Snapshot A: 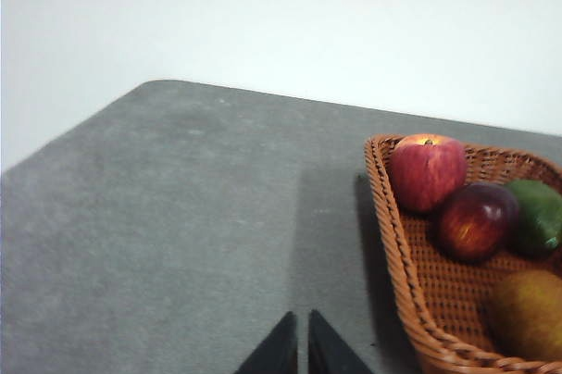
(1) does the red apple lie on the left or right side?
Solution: right
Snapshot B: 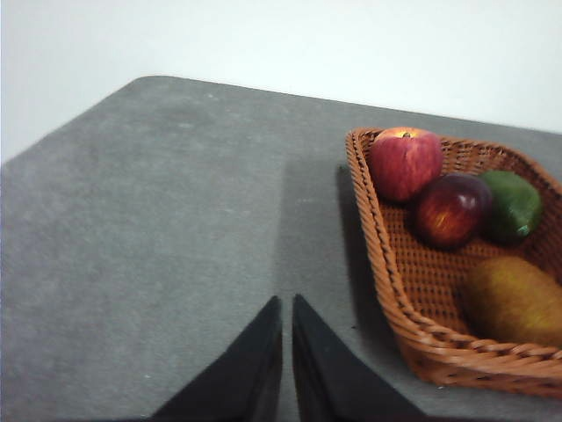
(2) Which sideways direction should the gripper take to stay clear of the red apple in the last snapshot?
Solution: left
